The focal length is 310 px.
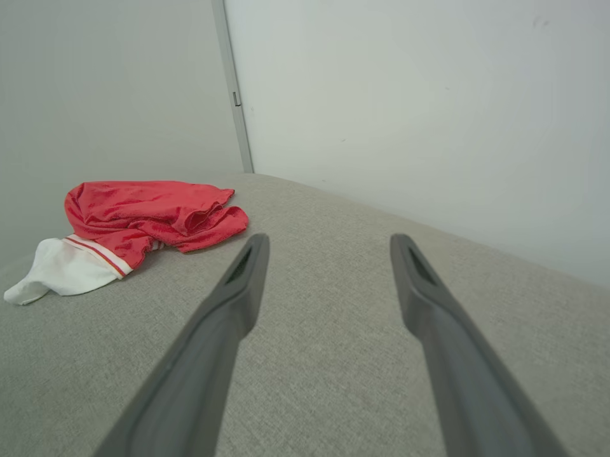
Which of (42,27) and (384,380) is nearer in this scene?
(384,380)

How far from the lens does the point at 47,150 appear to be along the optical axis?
0.58 metres

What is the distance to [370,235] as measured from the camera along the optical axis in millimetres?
396

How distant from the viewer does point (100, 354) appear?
0.891 ft

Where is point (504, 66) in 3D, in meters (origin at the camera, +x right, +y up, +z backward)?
(0.274, 0.224, -0.402)

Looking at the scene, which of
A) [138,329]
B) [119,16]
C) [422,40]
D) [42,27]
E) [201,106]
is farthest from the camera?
[201,106]

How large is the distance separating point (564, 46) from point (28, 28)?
0.80 metres

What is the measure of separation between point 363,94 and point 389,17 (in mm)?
130

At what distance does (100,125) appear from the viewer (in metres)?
0.63

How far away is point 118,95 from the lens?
2.081 ft

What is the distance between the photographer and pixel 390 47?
50.4 cm

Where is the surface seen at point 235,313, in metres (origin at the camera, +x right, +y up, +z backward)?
(-0.018, -0.021, -0.080)

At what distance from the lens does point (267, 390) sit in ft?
0.74

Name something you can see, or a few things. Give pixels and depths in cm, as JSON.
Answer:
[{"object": "garment", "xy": [137, 216], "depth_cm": 38.4}]

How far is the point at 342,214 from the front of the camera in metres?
0.45

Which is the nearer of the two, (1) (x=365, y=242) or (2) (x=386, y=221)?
(1) (x=365, y=242)

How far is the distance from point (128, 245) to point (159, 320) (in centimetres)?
11.7

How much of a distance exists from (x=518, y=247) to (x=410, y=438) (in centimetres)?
41.4
